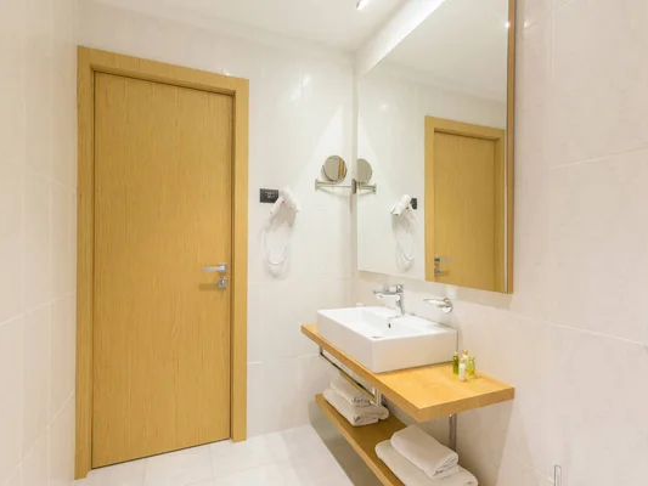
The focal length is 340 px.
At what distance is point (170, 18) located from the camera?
1780 mm

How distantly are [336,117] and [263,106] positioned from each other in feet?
1.55

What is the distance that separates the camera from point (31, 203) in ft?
3.61

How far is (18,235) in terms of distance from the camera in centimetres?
101

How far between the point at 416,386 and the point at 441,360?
291 mm

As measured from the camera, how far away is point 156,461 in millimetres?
1802

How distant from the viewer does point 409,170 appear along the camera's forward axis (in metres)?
1.73

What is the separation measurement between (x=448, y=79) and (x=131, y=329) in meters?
1.99

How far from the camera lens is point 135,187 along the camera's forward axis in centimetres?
178

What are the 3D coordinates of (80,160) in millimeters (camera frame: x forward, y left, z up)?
(1639, 1187, 401)

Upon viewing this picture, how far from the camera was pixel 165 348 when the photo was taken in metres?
1.85

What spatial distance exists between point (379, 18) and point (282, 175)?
3.33 feet

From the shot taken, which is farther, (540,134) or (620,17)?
(540,134)

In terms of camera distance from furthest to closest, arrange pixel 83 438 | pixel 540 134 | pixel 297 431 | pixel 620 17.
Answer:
pixel 297 431, pixel 83 438, pixel 540 134, pixel 620 17

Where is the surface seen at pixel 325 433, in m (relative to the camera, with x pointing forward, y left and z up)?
(2.05, -0.01, -1.16)

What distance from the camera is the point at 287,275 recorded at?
2.06 metres

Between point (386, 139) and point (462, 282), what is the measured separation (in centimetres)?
93

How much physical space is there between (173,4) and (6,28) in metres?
1.03

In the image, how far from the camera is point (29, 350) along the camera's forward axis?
1101 millimetres

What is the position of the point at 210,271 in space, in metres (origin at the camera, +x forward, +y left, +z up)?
(1.92, 0.65, -0.16)

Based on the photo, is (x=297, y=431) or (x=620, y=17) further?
(x=297, y=431)

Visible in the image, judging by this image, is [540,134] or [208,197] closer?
[540,134]

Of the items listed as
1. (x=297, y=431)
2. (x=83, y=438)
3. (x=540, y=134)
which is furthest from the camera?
(x=297, y=431)
